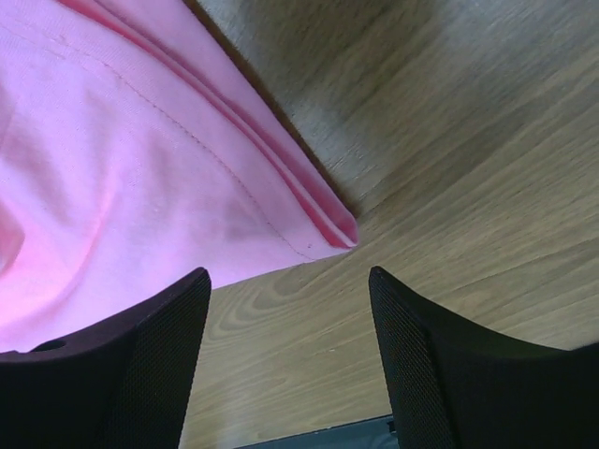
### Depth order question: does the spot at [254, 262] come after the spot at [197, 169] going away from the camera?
yep

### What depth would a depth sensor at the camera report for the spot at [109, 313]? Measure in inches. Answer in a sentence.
The distance from the camera to the spot at [109, 313] is 8.4 in.

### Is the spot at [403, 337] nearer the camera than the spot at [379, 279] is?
yep

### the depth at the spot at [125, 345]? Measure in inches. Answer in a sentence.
The spot at [125, 345] is at a depth of 3.1 in.

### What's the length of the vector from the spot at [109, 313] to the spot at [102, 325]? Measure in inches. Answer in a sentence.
The actual distance between the spot at [109, 313] and the spot at [102, 325] is close to 5.6 in.

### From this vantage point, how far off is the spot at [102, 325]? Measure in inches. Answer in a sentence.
From where the picture was taken, the spot at [102, 325] is about 3.5 in away.

